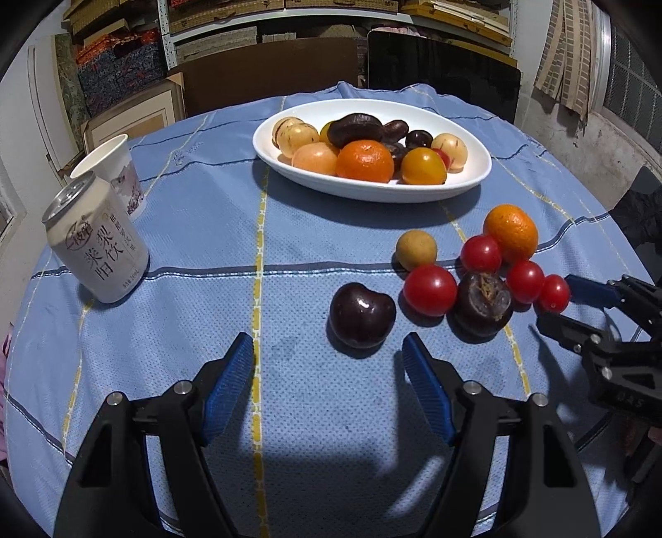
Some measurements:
To crop this photo so the dark fruit at pixel [362, 316] stays in but the paper cup at pixel [123, 174] is cut off, which side should I trim from, right or left? left
If this photo were mirrored horizontally, which would appear on the right, the dark fruit at pixel [362, 316] or the paper cup at pixel [123, 174]? the paper cup
